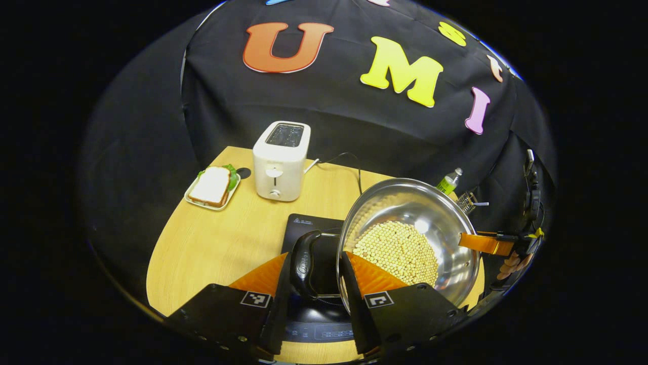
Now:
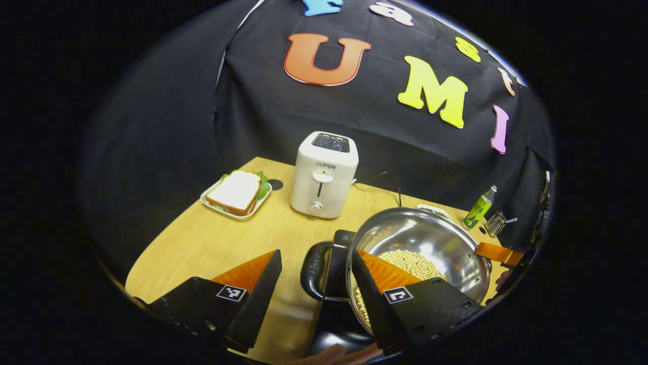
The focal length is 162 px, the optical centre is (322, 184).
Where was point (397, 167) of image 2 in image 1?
[361, 145]
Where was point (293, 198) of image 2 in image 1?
[257, 186]
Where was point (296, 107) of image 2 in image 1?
[258, 96]
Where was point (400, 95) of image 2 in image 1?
[362, 76]
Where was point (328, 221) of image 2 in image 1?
[288, 203]
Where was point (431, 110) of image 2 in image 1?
[397, 90]
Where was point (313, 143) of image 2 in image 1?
[268, 138]
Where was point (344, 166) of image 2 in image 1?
[290, 162]
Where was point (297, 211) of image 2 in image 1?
[262, 197]
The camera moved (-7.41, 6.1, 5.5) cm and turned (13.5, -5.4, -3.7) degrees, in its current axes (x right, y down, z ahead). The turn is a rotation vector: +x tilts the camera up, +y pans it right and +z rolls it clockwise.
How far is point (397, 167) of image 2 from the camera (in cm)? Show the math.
In image 1: (361, 145)
Lens distortion: too large to triangulate
Depth by eye ≈ 61.7 cm
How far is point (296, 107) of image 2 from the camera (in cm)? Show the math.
In image 1: (258, 96)
Lens distortion: too large to triangulate
Depth by eye ≈ 52.6 cm
